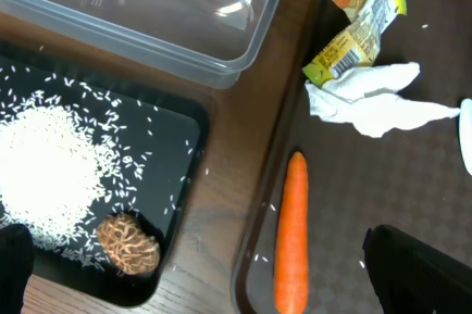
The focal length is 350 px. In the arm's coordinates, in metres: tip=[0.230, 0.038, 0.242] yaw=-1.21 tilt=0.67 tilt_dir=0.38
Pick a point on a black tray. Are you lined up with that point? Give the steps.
Black tray: at (125, 290)
Going straight down, the gripper lands at: (203, 208)
Offset right in the picture ~ -0.071 m
Offset up in the picture ~ -0.074 m
Picture right, in the arm's axes = (cos(yaw), sin(yaw)) = (cos(-1.21), sin(-1.21)) = (0.353, -0.936)
Picture up, in the arm's axes = (-sin(yaw), cos(yaw)) = (0.936, 0.353)
Move = offset right * picture right + offset up * picture up = -0.071 * (0.353, -0.936) + (-0.074) * (0.936, 0.353) = (-0.094, 0.040) m
Goal = tip + move = (0.230, 0.038) + (-0.094, 0.040) = (0.136, 0.078) m
Distance to move = sqrt((-0.094)**2 + 0.040**2) = 0.102 m
Lined up (within 0.02 m)? 0.102 >= 0.02, so no
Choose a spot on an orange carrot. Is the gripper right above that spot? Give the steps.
Orange carrot: at (292, 285)
Going straight down, the gripper lands at: (203, 208)
Offset right in the picture ~ 0.076 m
Offset up in the picture ~ -0.063 m
Picture right, in the arm's axes = (cos(yaw), sin(yaw)) = (cos(-1.21), sin(-1.21)) = (0.353, -0.936)
Picture up, in the arm's axes = (-sin(yaw), cos(yaw)) = (0.936, 0.353)
Move = offset right * picture right + offset up * picture up = 0.076 * (0.353, -0.936) + (-0.063) * (0.936, 0.353) = (-0.032, -0.093) m
Goal = tip + move = (0.230, 0.038) + (-0.032, -0.093) = (0.198, -0.055) m
Distance to move = sqrt((-0.032)**2 + (-0.093)**2) = 0.098 m
Lined up (within 0.02 m)? 0.098 >= 0.02, so no
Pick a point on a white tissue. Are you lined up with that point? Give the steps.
White tissue: at (357, 100)
Going straight down, the gripper lands at: (203, 208)
Offset right in the picture ~ 0.142 m
Offset up in the picture ~ 0.099 m
Picture right, in the arm's axes = (cos(yaw), sin(yaw)) = (cos(-1.21), sin(-1.21)) = (0.353, -0.936)
Picture up, in the arm's axes = (-sin(yaw), cos(yaw)) = (0.936, 0.353)
Move = offset right * picture right + offset up * picture up = 0.142 * (0.353, -0.936) + 0.099 * (0.936, 0.353) = (0.143, -0.098) m
Goal = tip + move = (0.230, 0.038) + (0.143, -0.098) = (0.373, -0.060) m
Distance to move = sqrt(0.143**2 + (-0.098)**2) = 0.173 m
Lined up (within 0.02 m)? 0.173 >= 0.02, so no
